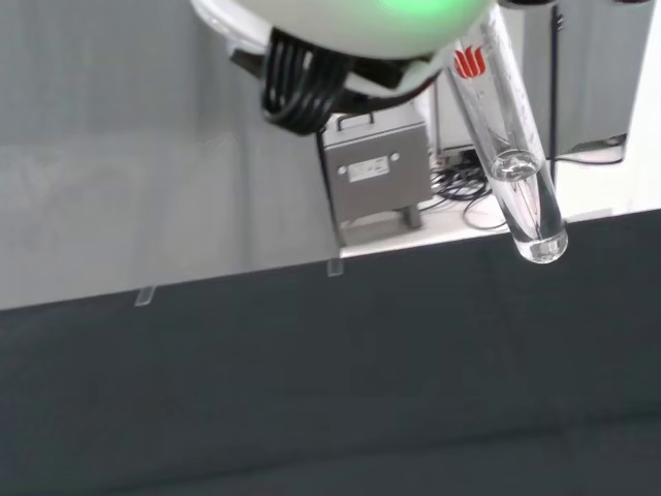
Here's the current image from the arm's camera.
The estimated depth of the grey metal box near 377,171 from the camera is 84in.
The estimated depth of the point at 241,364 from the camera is 28in.
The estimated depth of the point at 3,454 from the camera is 25in.
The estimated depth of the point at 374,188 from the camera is 85in.
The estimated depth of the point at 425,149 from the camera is 84in.
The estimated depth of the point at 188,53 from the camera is 53in.
